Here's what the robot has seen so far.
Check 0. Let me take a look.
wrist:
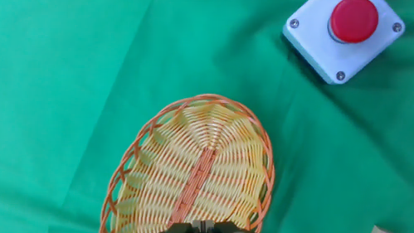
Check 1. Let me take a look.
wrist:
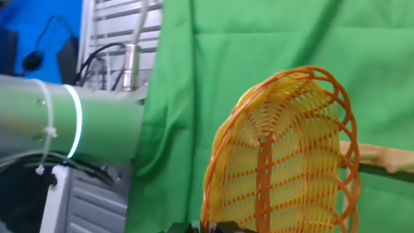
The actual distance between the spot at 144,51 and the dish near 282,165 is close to 20.0 inches.
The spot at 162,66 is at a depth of 24.8 inches.
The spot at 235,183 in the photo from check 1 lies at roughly 8.8 inches from the camera.
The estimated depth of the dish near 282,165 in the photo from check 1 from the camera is 9.6 inches.
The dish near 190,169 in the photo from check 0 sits 15.2 inches from the camera.
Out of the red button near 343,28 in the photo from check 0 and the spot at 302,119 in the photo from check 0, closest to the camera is the red button near 343,28 in the photo from check 0.
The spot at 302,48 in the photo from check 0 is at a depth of 12.6 inches.
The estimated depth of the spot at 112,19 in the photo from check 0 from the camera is 15.5 inches.
